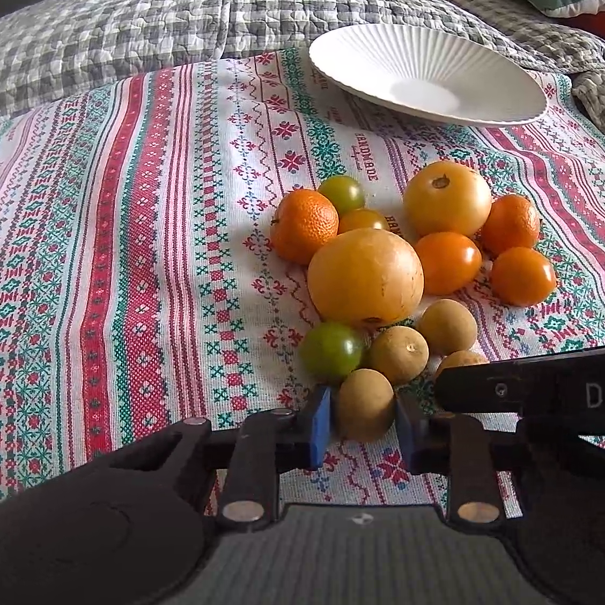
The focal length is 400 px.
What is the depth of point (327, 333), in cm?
16.4
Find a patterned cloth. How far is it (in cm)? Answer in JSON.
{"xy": [119, 297], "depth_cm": 17.8}
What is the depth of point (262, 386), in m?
0.162
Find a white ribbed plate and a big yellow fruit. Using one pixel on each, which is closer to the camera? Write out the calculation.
White ribbed plate: at (426, 73), depth: about 34.6 cm
Big yellow fruit: at (366, 278), depth: about 16.3 cm
Compare the depths: 16.3 < 34.6
Closer: big yellow fruit
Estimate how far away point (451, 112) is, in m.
0.315
